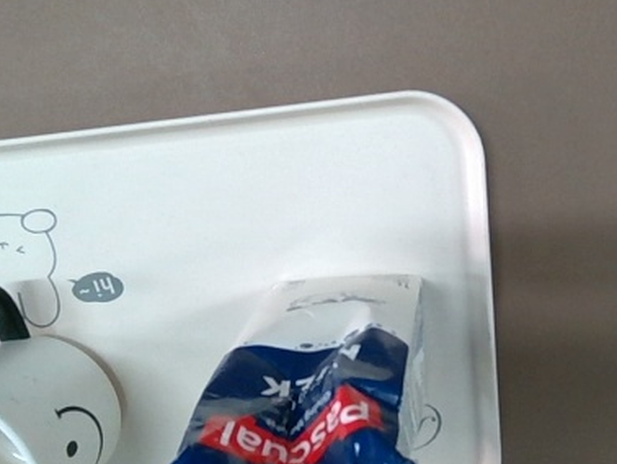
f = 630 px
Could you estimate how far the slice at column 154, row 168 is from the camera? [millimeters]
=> no slice in this image
Depth reading at the spot at column 508, row 370? [millimeters]
=> approximately 312 mm
i need the depth for the spot at column 495, row 18
[millimeters]
=> approximately 290 mm
Point to the milk, then give the depth in millimeters.
=> column 302, row 461, 153 mm
